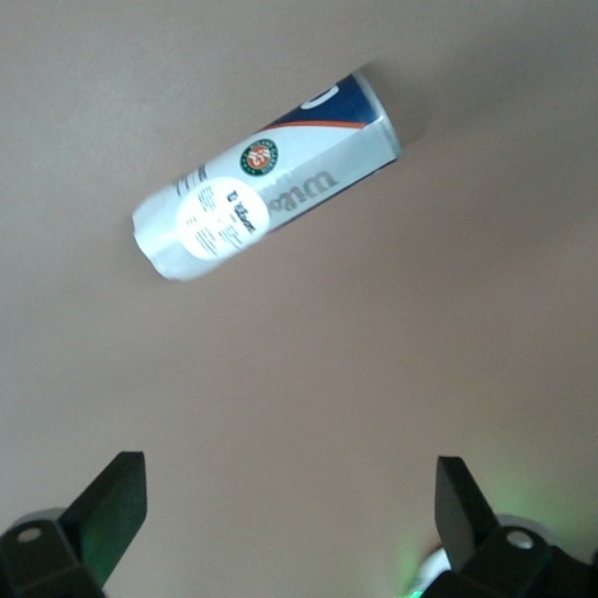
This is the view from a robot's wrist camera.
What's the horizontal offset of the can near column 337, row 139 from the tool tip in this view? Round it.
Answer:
Right: 0.02 m
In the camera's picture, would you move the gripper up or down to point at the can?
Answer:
Up
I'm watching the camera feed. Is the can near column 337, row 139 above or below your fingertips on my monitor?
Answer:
Above
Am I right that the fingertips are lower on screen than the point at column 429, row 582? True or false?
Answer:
False
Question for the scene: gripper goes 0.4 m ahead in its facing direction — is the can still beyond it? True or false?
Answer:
False
